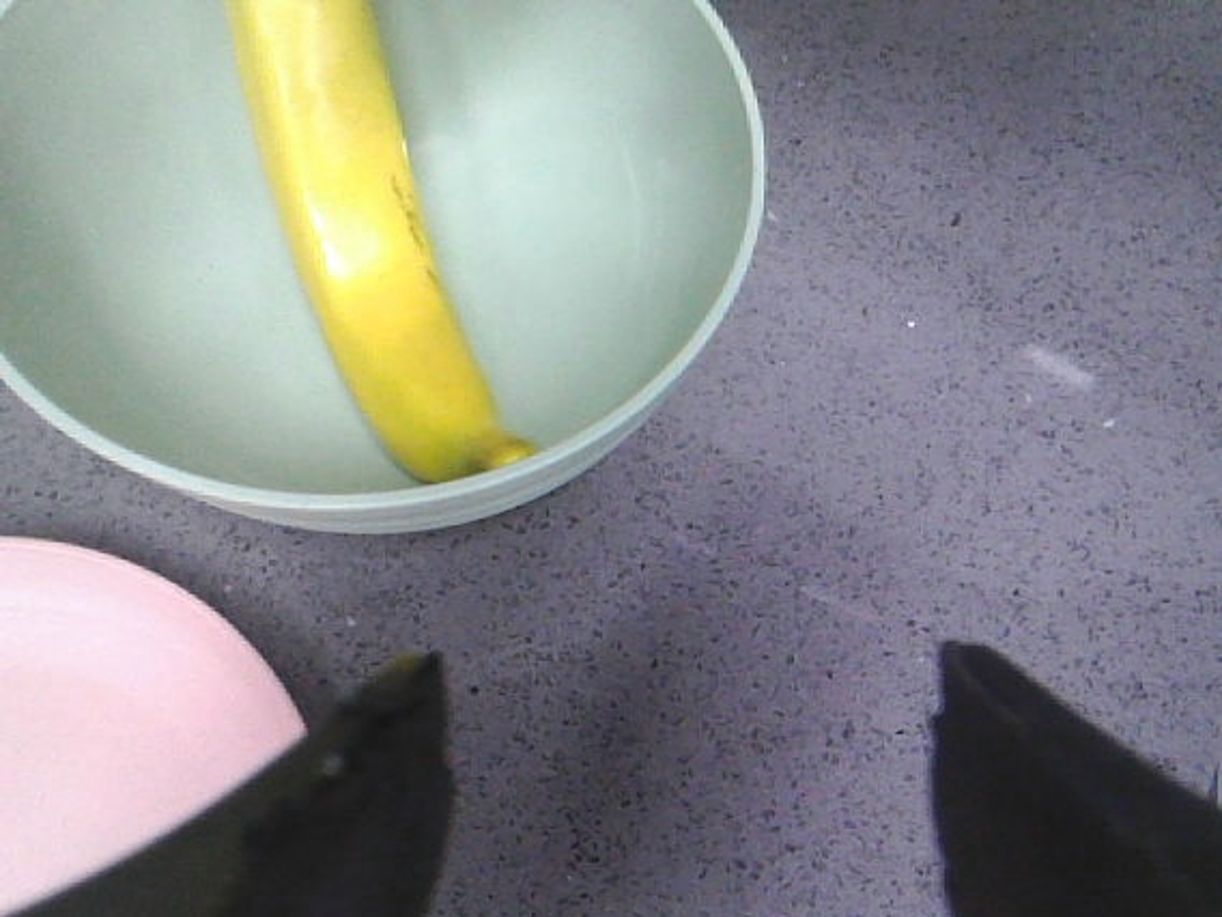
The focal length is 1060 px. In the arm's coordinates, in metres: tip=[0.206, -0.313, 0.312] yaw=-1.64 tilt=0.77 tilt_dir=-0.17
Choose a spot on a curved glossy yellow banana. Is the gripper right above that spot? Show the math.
Curved glossy yellow banana: at (313, 63)
Where the gripper would land: (587, 865)
Offset right in the image ≈ -0.090 m
Offset up in the image ≈ 0.192 m
Image right, in the arm's axes = (cos(yaw), sin(yaw)) = (cos(-1.64), sin(-1.64)) = (-0.069, -0.998)
Image up, in the arm's axes = (-sin(yaw), cos(yaw)) = (0.998, -0.069)
Move = offset right * image right + offset up * image up = -0.090 * (-0.069, -0.998) + 0.192 * (0.998, -0.069) = (0.198, 0.077) m
New position = tip + move = (0.206, -0.313) + (0.198, 0.077) = (0.404, -0.236) m
Length of the move = sqrt(0.198^2 + 0.077^2) = 0.212 m
Lined up (within 0.02 m)? 0.212 >= 0.02, so no
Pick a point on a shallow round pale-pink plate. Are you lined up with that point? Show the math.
Shallow round pale-pink plate: at (140, 709)
Where the gripper would land: (587, 865)
Offset right in the image ≈ -0.123 m
Offset up in the image ≈ 0.036 m
Image right, in the arm's axes = (cos(yaw), sin(yaw)) = (cos(-1.64), sin(-1.64)) = (-0.069, -0.998)
Image up, in the arm's axes = (-sin(yaw), cos(yaw)) = (0.998, -0.069)
Move = offset right * image right + offset up * image up = -0.123 * (-0.069, -0.998) + 0.036 * (0.998, -0.069) = (0.044, 0.120) m
New position = tip + move = (0.206, -0.313) + (0.044, 0.120) = (0.250, -0.193) m
Length of the move = sqrt(0.044^2 + 0.120^2) = 0.128 m
Lined up (within 0.02 m)? 0.128 >= 0.02, so no
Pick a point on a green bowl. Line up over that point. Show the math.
Green bowl: at (586, 134)
Where the gripper would land: (587, 865)
Offset right in the image ≈ -0.017 m
Offset up in the image ≈ 0.217 m
Image right, in the arm's axes = (cos(yaw), sin(yaw)) = (cos(-1.64), sin(-1.64)) = (-0.069, -0.998)
Image up, in the arm's axes = (-sin(yaw), cos(yaw)) = (0.998, -0.069)
Move = offset right * image right + offset up * image up = -0.017 * (-0.069, -0.998) + 0.217 * (0.998, -0.069) = (0.218, 0.002) m
New position = tip + move = (0.206, -0.313) + (0.218, 0.002) = (0.424, -0.311) m
Length of the move = sqrt(0.218^2 + 0.002^2) = 0.218 m
Lined up before the move (within 0.02 m)? 0.218 >= 0.02, so no
